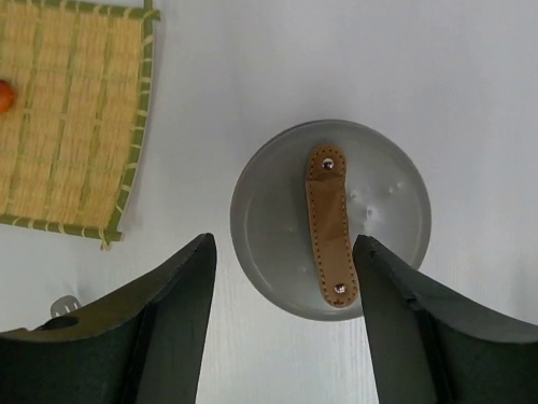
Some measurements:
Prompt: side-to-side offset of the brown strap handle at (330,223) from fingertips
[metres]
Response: That's 0.020 metres right.

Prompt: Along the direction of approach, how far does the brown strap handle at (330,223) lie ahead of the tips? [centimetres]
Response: 4.3 centimetres more.

